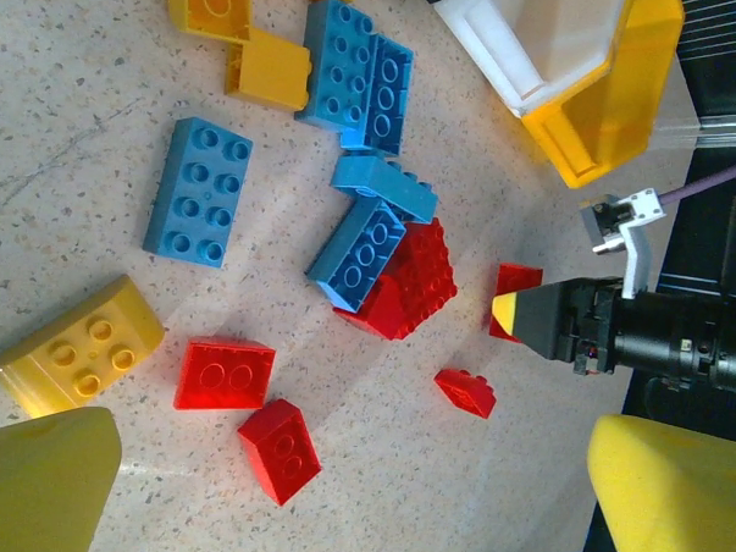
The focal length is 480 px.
Question: In the picture, would the blue brick at pixel (x=203, y=177) be moved right or left to get to the small yellow plastic brick at pixel (x=81, y=353)?
Options: right | left
Answer: left

Question: Looking at the frame, which way is the small yellow plastic brick at pixel (x=81, y=353) from the blue lego at pixel (x=338, y=31), up or down?
Options: up | down
Answer: down

Question: Please say whether the blue lego at pixel (x=338, y=31) appears left or right of the small yellow plastic brick at pixel (x=81, y=353) in the photo.
Options: right | left
Answer: right

